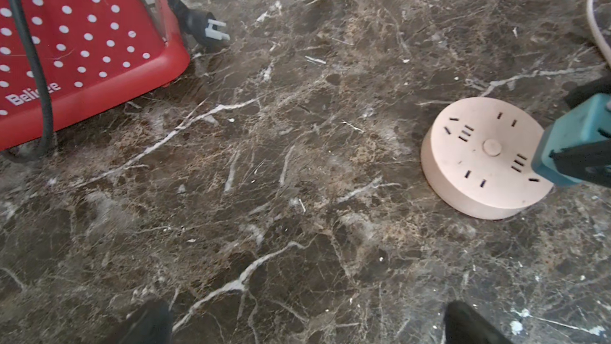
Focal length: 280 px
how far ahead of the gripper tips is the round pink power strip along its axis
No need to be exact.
Roughly 16 centimetres ahead of the tips.
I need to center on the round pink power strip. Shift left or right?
For the round pink power strip, it's right.
